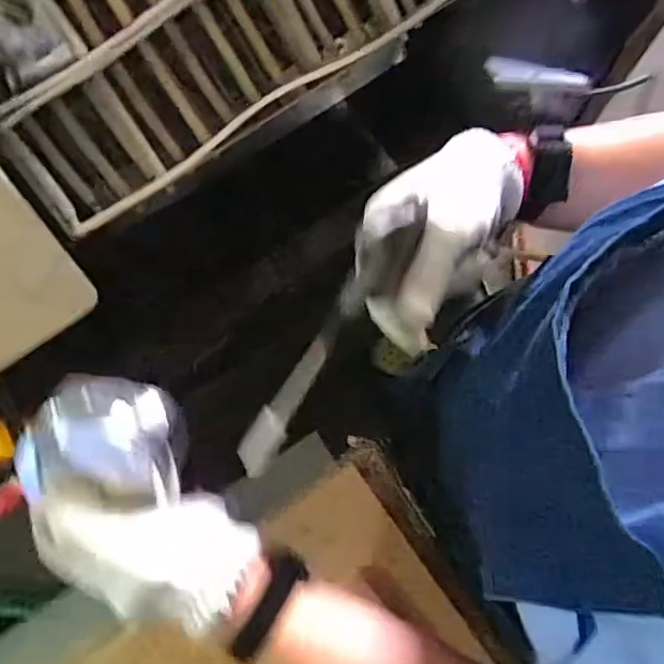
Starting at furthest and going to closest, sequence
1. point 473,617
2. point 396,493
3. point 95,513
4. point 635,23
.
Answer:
1. point 635,23
2. point 396,493
3. point 473,617
4. point 95,513

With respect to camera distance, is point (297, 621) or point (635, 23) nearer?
point (297, 621)

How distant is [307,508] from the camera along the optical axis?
0.521 meters

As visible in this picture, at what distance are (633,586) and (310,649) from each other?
0.645 ft

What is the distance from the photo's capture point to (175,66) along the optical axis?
0.506 metres

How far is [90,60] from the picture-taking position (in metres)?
0.448

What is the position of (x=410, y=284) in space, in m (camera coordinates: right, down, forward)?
(0.046, -0.028, 0.348)

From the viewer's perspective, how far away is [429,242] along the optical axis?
1.120 feet

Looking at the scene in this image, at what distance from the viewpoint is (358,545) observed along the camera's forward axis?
1.674ft

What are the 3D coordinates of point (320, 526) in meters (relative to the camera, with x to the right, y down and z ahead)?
(-0.010, 0.168, 0.516)

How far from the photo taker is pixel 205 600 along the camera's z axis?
1.081ft

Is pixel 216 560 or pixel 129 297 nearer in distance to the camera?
pixel 216 560

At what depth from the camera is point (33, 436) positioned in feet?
1.083

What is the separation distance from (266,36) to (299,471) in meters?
0.387

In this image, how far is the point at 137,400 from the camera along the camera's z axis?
0.367 meters

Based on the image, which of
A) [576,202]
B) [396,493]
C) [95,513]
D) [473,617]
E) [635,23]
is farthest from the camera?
[635,23]

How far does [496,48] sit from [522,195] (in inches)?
14.25

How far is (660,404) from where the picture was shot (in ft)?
0.784

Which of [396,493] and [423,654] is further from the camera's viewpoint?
[396,493]

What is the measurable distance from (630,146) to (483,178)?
0.346 feet

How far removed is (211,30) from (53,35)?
0.131 meters

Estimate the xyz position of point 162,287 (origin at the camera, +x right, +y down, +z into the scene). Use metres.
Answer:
(-0.192, -0.050, 0.677)

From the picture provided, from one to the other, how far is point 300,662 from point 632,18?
2.178ft
